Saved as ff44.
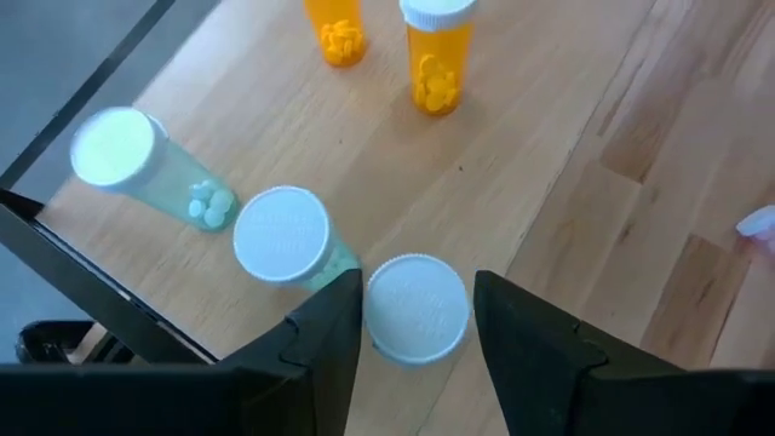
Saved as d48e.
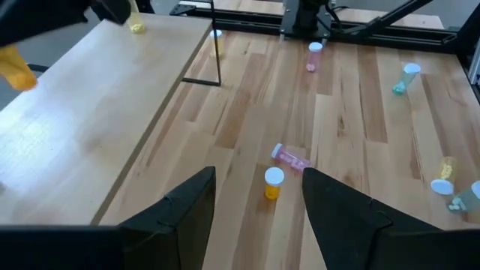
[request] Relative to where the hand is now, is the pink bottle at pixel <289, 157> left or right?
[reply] right
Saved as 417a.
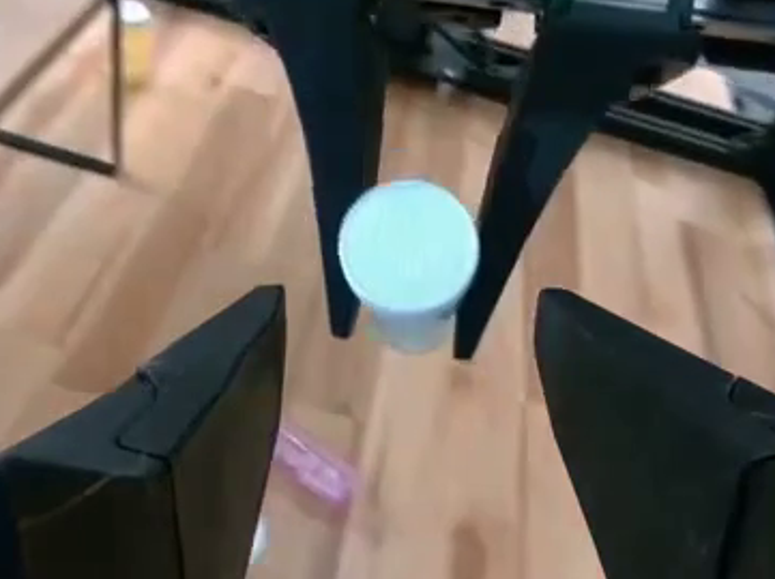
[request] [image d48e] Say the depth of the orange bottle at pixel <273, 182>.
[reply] 13.1 in
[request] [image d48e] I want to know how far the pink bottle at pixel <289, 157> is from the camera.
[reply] 16.3 in
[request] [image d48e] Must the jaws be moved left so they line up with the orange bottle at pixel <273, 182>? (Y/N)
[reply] N
